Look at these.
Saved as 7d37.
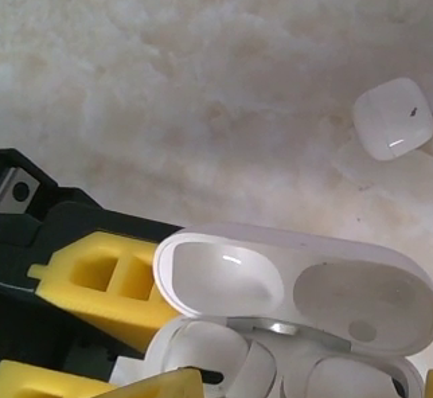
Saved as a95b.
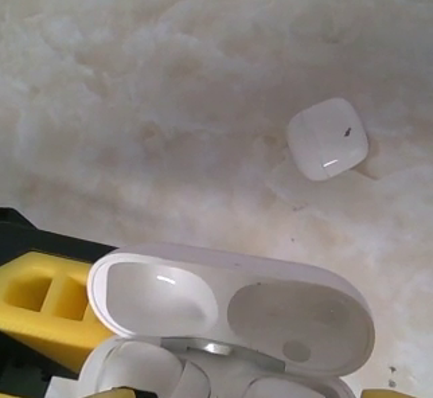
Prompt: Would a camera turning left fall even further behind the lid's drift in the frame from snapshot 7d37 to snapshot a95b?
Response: No

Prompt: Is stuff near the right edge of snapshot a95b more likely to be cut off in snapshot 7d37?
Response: Yes

